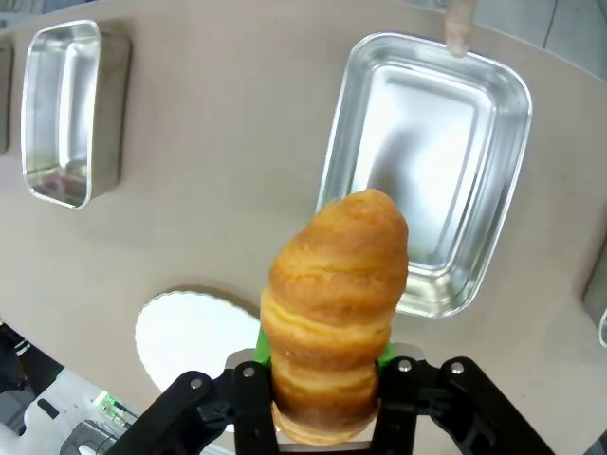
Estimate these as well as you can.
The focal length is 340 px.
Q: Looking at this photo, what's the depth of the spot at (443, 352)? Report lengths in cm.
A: 31.2 cm, roughly.
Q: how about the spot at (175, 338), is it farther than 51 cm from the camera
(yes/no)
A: No.
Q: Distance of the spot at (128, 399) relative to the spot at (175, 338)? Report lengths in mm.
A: It's about 235 mm.
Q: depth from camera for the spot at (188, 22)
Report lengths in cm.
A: Around 25.7 cm.
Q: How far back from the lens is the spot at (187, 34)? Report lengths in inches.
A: That's 10.3 in.
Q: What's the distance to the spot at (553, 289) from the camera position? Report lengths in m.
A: Looks like 0.264 m.
